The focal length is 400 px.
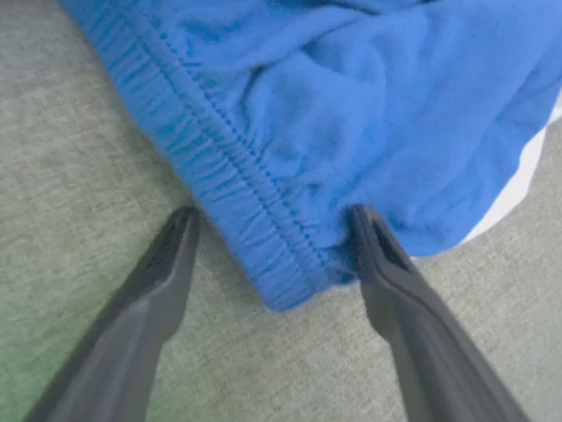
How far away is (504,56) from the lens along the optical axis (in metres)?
0.13

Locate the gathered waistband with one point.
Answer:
[268, 253]

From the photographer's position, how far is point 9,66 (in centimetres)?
8.5

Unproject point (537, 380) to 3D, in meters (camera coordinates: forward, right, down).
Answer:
(0.162, 0.101, 0.067)

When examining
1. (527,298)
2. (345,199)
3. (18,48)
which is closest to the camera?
(18,48)

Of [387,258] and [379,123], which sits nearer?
[387,258]

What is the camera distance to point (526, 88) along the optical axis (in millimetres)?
147

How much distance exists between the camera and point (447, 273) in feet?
0.47

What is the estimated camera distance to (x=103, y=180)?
9.2cm

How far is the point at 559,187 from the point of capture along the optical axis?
177mm

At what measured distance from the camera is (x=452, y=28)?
129mm

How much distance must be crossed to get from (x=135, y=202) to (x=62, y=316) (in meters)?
0.03

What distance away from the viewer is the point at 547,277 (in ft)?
0.56

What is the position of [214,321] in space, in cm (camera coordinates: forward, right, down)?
(10.2, -1.7, 2.8)

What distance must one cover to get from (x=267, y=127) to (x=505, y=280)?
114 millimetres

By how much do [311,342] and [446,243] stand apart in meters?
0.05

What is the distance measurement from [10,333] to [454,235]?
12.5 cm

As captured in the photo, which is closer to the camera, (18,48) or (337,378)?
(18,48)
